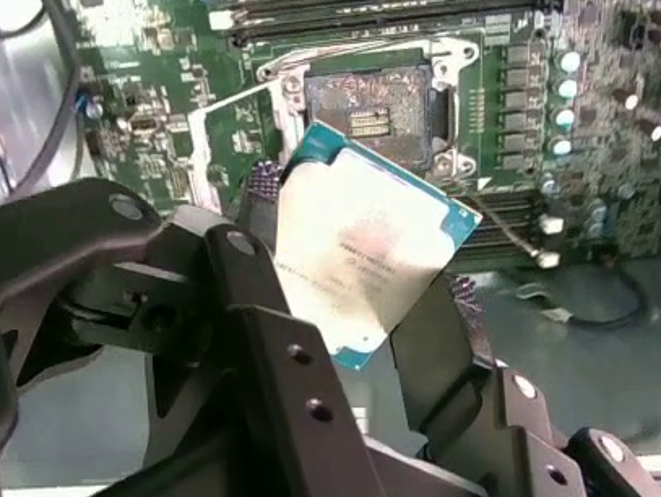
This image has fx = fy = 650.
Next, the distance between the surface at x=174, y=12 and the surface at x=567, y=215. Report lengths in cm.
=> 21.9 cm
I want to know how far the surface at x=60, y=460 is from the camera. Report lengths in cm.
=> 25.3 cm
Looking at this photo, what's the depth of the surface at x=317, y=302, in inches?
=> 6.1 in
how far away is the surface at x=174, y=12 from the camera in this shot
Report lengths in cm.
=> 29.8 cm
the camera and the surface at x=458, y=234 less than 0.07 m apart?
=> No
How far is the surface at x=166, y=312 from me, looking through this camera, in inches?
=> 4.1 in
